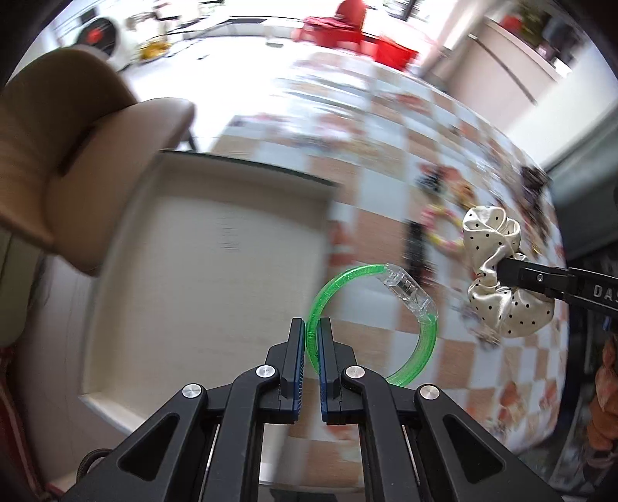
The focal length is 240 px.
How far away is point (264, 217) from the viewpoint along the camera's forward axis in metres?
0.247

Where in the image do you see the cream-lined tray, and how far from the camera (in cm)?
(216,270), 22.5 cm

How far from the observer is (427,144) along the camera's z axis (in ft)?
1.089

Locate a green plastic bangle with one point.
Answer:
[420, 347]

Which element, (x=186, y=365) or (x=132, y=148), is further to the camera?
(x=132, y=148)

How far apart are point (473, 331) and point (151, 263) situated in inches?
15.87

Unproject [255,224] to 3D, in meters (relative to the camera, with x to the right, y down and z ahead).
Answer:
(-0.059, -0.041, 0.243)

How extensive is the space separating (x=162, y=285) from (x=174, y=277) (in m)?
0.016

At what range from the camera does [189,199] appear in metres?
0.241

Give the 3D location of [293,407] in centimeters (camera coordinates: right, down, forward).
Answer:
(-0.6, 4.5, 6.5)

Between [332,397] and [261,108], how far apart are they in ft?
1.216

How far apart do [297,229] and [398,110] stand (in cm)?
31.1

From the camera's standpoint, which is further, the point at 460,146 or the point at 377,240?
the point at 460,146

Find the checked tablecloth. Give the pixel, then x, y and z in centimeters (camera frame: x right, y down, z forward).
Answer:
(386, 162), at (10.6, -14.2, 30.3)

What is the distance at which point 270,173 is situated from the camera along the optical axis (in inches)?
9.51

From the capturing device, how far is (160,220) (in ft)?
0.755

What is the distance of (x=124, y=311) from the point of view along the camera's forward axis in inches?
7.75

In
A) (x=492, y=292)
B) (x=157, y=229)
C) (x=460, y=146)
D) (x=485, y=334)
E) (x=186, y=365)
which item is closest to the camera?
(x=492, y=292)

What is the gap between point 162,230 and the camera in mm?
228

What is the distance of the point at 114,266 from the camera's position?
0.687ft

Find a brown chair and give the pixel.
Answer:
[77, 162]
